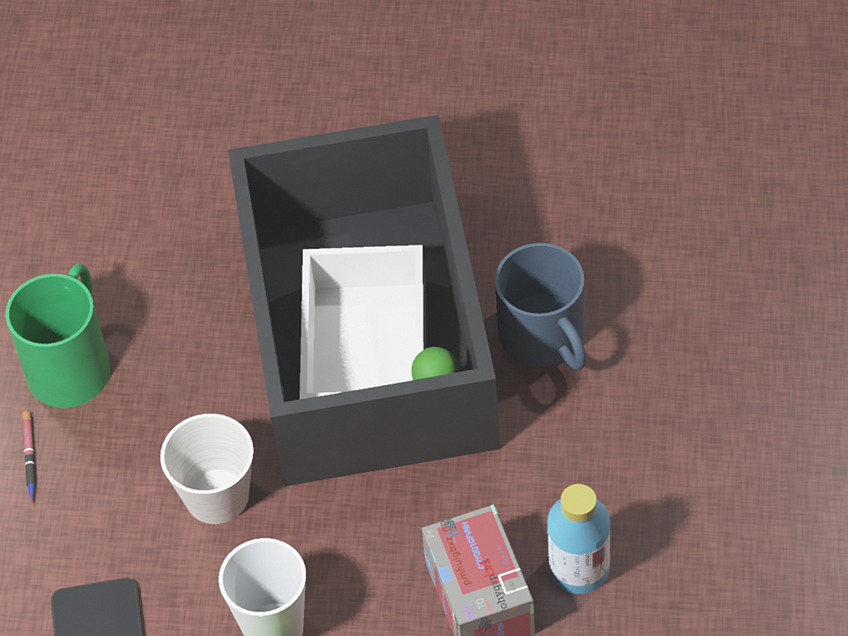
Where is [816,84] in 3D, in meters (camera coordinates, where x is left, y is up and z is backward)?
(-0.390, 0.232, -2.658)

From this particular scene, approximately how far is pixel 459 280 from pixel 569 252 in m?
0.117

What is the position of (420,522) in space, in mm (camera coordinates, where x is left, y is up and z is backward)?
(3, -184, -2407)

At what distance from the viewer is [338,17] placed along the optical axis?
107.94 inches

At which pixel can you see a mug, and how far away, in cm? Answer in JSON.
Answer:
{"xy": [56, 321], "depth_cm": 251.2}

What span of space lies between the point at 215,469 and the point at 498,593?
31.3 cm

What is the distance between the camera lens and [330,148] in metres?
2.506

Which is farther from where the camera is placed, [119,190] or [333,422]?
[119,190]

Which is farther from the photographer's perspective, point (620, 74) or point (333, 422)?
point (620, 74)

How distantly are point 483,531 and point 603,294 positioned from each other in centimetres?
31.7

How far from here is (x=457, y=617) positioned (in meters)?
2.279

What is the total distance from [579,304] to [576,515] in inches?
9.97

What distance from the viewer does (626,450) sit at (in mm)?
2437

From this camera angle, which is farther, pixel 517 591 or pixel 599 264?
pixel 599 264

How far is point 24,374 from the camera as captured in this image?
8.173ft

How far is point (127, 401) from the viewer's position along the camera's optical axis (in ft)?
8.190

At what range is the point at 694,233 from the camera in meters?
2.566

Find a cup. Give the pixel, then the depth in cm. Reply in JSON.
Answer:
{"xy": [209, 466], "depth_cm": 244.0}

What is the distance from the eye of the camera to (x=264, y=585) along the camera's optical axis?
2342mm
